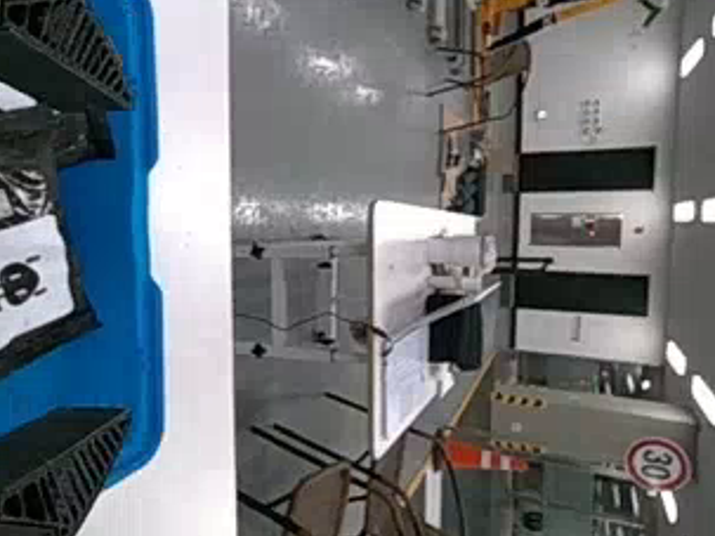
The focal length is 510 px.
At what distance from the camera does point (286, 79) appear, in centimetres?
215.9
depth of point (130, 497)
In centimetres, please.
43.1
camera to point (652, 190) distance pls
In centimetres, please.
733.8
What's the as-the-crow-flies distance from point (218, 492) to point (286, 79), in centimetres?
193.5
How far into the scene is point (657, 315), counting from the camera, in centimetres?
780.7
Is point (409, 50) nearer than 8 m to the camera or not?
Yep
